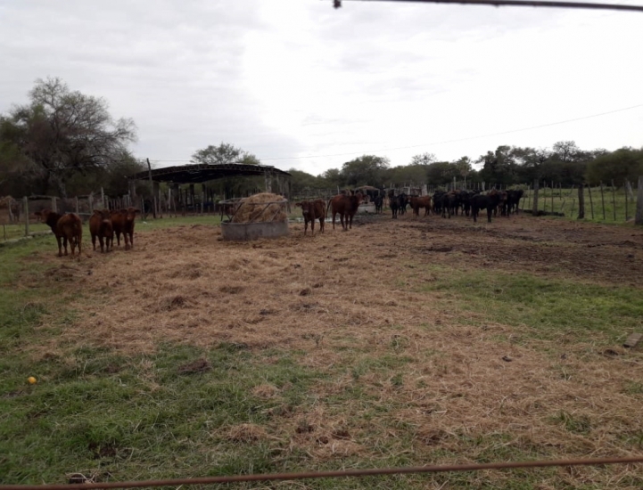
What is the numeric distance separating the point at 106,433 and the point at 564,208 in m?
27.9

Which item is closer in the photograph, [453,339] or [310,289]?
[453,339]

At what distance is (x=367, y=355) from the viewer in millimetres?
4863

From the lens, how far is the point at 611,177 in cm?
3528

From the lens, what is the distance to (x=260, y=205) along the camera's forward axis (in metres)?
17.2

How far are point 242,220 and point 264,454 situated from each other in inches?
575

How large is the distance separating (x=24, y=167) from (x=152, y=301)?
3062 centimetres

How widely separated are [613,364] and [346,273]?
5.48 metres

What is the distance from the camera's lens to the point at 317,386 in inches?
165

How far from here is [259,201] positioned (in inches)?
702

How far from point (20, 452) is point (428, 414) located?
308 cm

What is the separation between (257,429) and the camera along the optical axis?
3.47m

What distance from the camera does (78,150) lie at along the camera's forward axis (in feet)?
114

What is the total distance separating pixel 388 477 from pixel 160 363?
9.43 feet

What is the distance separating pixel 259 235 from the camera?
16.2m

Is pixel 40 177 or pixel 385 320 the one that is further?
pixel 40 177

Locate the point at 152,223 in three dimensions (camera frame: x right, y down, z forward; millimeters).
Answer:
(-9979, -1294, 26766)

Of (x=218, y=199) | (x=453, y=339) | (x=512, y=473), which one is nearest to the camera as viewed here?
(x=512, y=473)

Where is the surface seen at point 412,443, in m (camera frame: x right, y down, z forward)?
(0.66, 1.45, 3.29)

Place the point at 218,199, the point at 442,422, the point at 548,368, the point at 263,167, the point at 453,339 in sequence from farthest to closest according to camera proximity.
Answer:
the point at 218,199 > the point at 263,167 > the point at 453,339 > the point at 548,368 > the point at 442,422

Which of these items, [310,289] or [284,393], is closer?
[284,393]

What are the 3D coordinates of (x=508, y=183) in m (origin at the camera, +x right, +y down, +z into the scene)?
(23.29, -7.60, 56.22)

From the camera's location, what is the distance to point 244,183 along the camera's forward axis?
5150 cm
